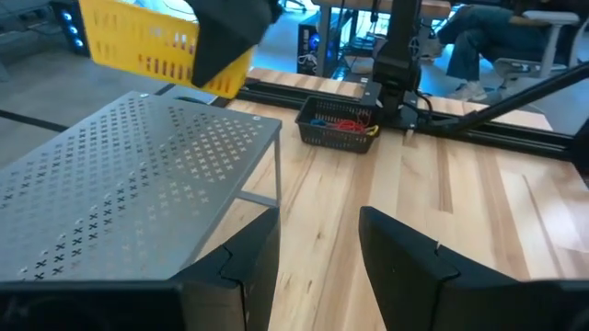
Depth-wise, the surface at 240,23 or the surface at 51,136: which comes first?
surface at 240,23
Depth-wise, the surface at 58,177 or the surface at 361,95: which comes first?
surface at 58,177
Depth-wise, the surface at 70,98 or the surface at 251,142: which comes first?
surface at 251,142
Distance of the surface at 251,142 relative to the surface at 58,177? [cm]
19.1
